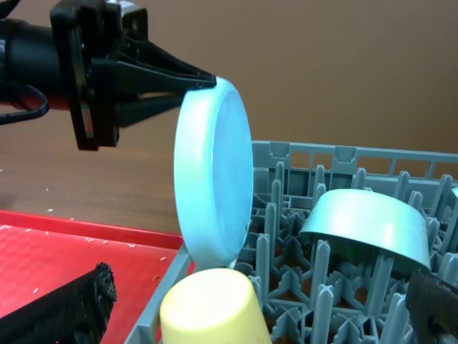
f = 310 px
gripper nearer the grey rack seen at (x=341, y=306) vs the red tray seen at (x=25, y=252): the grey rack
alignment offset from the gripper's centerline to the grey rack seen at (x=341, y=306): right by 0.080 m; down by 0.180 m
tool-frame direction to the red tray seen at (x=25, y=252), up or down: down
